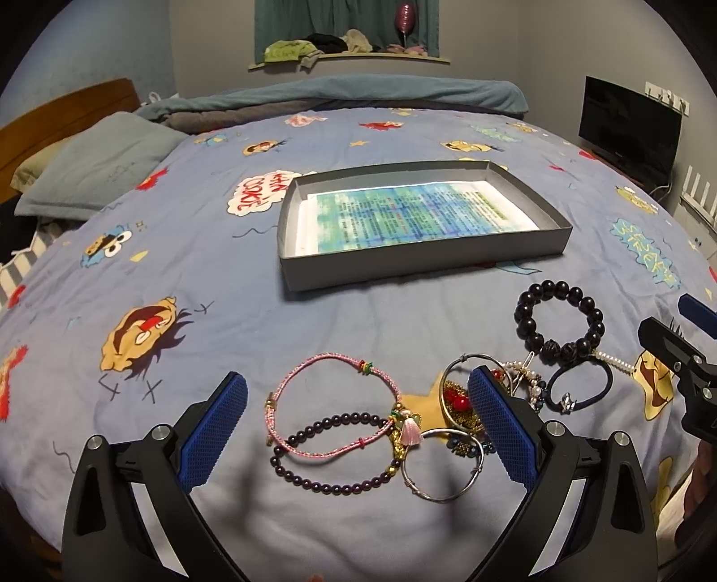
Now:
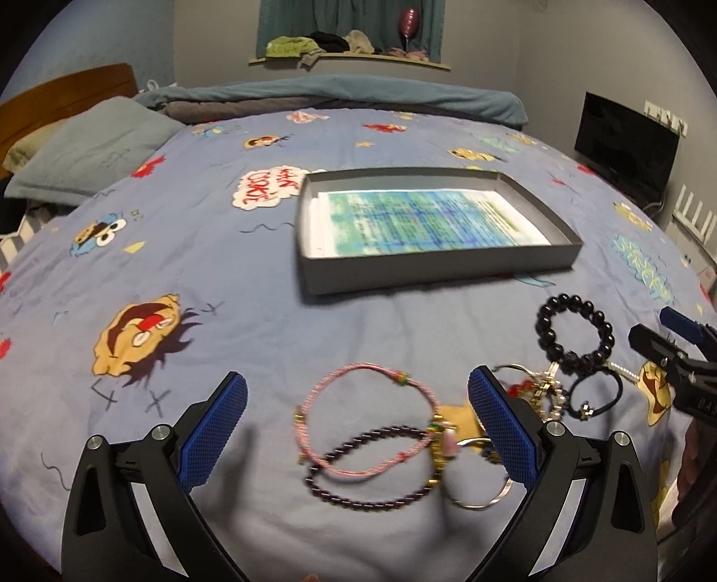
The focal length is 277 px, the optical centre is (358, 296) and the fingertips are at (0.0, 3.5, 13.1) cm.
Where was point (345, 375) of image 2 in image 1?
[313, 365]
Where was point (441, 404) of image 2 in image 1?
[405, 393]
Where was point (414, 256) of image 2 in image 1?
[390, 250]
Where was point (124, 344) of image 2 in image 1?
[128, 343]
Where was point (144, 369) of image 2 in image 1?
[143, 363]
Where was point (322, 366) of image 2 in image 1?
[296, 357]
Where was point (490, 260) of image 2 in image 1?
[470, 249]
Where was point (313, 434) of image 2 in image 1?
[280, 418]
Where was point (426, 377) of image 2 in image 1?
[393, 367]
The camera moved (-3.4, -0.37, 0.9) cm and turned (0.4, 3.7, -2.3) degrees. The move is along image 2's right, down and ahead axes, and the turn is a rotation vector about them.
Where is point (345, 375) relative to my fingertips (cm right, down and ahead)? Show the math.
Match in image 1: (313, 365)
Lens distortion: small
Corrected for the turn = (313, 365) rotated by (-0.4, -3.7, 2.3) degrees = (291, 366)
Disparity in x = 291 - 345 = -54 px
Pixels from centre = 291 - 358 = -67 px
Depth = (focal length * move right - pixels from centre * move ahead) / disparity = (277 * (-3.4) - (-67) * 0.9) / (-54) = (-941.8 - (-60.3)) / (-54) = -881.5 / (-54) = 16.3 cm
Right of the camera: about -0.8 cm
Down from the camera: about 4.8 cm
From the fingertips = (right, down, depth) - fingertips = (-0.8, 4.8, 16.3) - (0.0, 3.5, 13.1) = (-0.8, 1.3, 3.2) cm
Between the fingers? no
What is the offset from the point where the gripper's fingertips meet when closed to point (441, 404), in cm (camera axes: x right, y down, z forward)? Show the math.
Match in image 1: (405, 393)
Lens distortion: too large to triangulate
Estimated depth: about 15.3 cm
Right of the camera: about 5.0 cm
Down from the camera: about 6.5 cm
From the fingertips = (right, down, depth) - fingertips = (5.0, 6.5, 15.3) - (0.0, 3.5, 13.1) = (5.0, 3.0, 2.2) cm
Between the fingers? no
